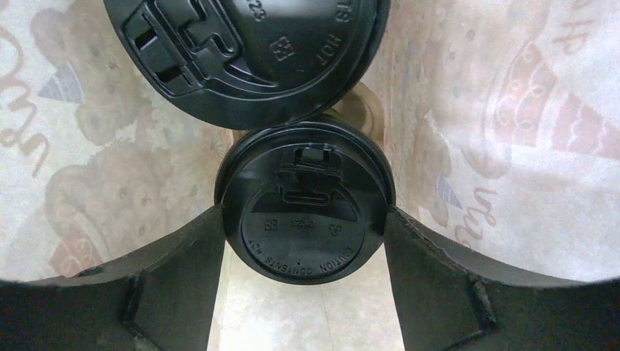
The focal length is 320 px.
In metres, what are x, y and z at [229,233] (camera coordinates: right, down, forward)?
(-0.036, 0.026, 0.145)

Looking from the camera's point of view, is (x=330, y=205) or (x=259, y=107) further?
(x=330, y=205)

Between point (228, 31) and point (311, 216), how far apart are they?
8.1 cm

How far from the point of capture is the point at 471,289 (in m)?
0.07

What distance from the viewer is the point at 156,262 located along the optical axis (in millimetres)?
81

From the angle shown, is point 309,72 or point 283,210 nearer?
point 309,72

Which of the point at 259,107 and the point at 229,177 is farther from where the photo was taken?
the point at 229,177

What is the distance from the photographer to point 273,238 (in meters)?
0.15

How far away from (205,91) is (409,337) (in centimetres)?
11.2

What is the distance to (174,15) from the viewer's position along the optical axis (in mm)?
96

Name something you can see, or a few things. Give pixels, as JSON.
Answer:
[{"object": "printed bag walls", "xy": [497, 110]}]

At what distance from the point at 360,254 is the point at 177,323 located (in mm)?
86

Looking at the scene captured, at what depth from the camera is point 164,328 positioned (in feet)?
0.27

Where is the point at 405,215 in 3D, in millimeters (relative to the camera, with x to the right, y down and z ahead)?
(39, 16, 128)

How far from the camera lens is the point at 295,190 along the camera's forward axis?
0.448 feet

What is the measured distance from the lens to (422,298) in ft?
0.32

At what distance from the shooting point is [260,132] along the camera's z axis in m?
0.14

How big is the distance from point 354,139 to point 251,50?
0.06 metres
